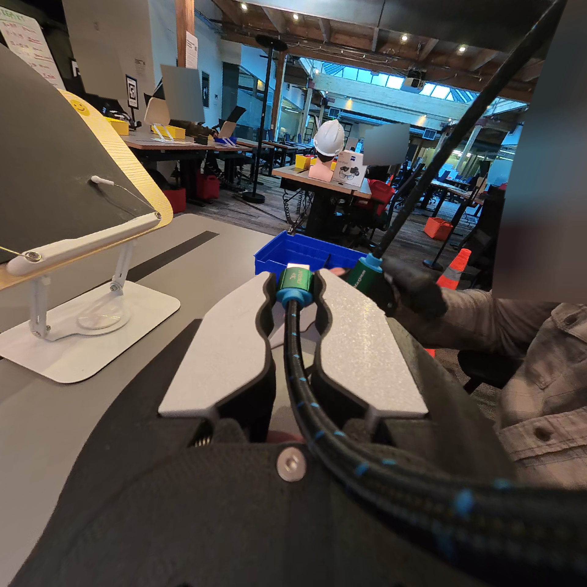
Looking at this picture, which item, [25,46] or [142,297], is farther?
[25,46]

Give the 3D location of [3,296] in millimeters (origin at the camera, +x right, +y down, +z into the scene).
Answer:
(-509, 5, 433)

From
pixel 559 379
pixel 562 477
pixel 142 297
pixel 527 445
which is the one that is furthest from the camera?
pixel 142 297

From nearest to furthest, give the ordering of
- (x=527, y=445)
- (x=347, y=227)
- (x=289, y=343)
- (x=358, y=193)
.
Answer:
(x=289, y=343)
(x=527, y=445)
(x=358, y=193)
(x=347, y=227)

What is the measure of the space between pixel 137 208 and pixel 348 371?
452 millimetres

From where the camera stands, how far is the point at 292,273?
135mm

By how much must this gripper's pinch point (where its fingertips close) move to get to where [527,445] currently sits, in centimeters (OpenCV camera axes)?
(24.9, 17.2, 11.9)

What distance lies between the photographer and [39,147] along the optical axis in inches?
12.44

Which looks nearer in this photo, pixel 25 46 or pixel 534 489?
pixel 534 489

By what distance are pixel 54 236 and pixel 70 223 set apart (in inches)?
1.14

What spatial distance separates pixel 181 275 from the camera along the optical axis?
0.595 m

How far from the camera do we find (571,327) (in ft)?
0.952

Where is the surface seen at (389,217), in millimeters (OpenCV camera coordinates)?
(997, -796, 2570)

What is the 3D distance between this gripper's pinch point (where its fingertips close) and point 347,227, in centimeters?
320.9

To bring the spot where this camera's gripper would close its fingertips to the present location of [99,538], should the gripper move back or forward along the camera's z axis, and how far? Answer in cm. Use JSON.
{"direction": "back", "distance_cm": 10.2}

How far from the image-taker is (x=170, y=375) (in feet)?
0.233

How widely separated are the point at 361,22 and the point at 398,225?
4.662 m

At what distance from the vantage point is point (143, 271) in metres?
0.580

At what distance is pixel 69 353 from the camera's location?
36.1 centimetres

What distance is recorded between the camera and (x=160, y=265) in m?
0.612

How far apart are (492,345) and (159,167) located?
3679 mm

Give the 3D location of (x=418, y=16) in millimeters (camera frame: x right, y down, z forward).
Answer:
(1531, -3390, 3012)

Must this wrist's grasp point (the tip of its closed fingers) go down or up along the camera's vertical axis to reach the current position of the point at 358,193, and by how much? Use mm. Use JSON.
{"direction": "up", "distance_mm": 711}

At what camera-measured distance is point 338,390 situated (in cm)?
6.7

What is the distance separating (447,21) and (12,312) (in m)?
4.802

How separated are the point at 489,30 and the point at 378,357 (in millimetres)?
4857

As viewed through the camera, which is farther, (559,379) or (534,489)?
(559,379)
